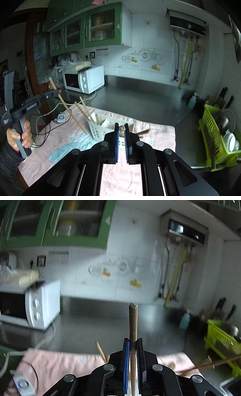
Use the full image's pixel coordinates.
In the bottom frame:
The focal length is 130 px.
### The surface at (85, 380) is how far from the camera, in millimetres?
~71 mm

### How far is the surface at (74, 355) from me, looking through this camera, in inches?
~19.6 in

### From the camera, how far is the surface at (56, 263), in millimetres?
~896 mm

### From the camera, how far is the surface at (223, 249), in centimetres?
~85.2 cm

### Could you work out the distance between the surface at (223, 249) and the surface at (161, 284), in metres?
~0.729 m

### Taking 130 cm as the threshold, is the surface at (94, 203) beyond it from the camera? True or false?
false

